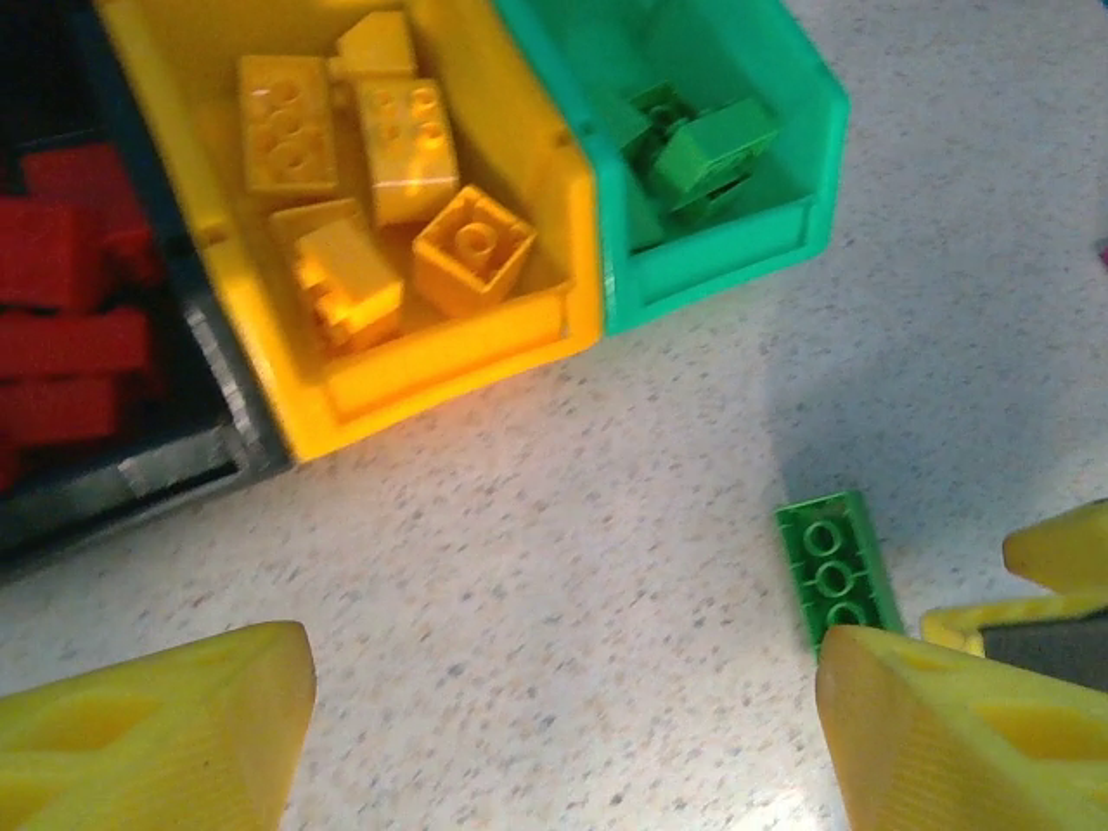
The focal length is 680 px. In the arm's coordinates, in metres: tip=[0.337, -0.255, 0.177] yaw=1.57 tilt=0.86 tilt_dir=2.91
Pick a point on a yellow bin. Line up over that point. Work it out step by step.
Yellow bin: at (179, 47)
Spot straight below the gripper: (447, 662)
Error right in the image ≈ -0.119 m
Error up in the image ≈ 0.217 m
Image right, in the arm's axes = (cos(yaw), sin(yaw)) = (cos(1.57), sin(1.57)) = (0.001, 1.000)
Image up, in the arm's axes = (-sin(yaw), cos(yaw)) = (-1.000, 0.001)
Move = error right · image right + error up · image up = -0.119 · (0.001, 1.000) + 0.217 · (-1.000, 0.001) = (-0.217, -0.119) m
Goal = tip + move = (0.337, -0.255) + (-0.217, -0.119) = (0.120, -0.374) m
Distance to move = √((-0.217)² + (-0.119)²) = 0.247 m
Lined up before moving (within 0.02 m)? 0.247 ≥ 0.02, so no
